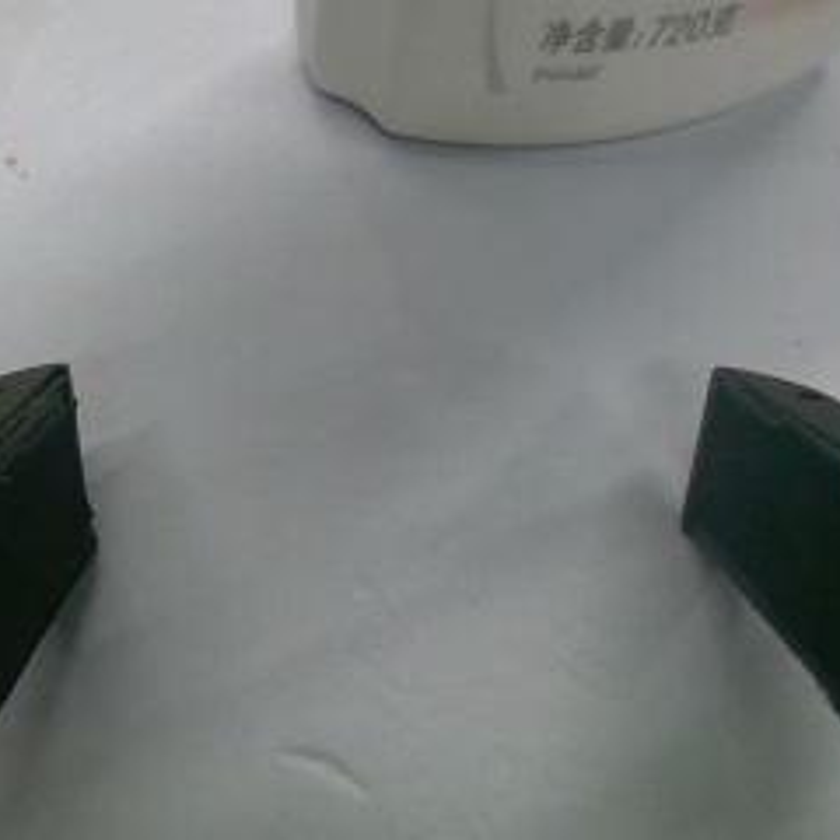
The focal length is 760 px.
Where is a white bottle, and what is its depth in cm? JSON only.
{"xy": [470, 71], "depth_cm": 11.2}
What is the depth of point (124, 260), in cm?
11.7
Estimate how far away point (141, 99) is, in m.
0.131
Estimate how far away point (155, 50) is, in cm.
13.7
